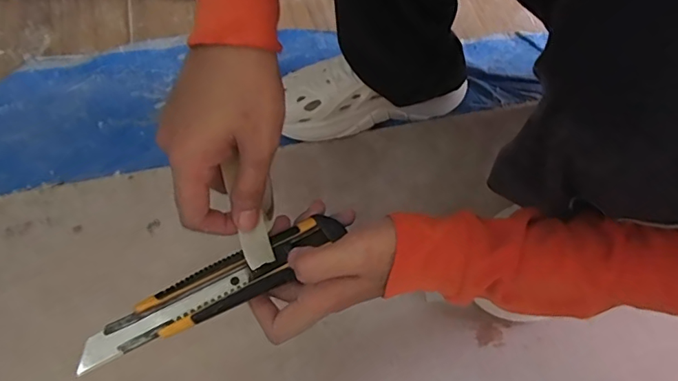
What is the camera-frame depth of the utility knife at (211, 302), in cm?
29.8
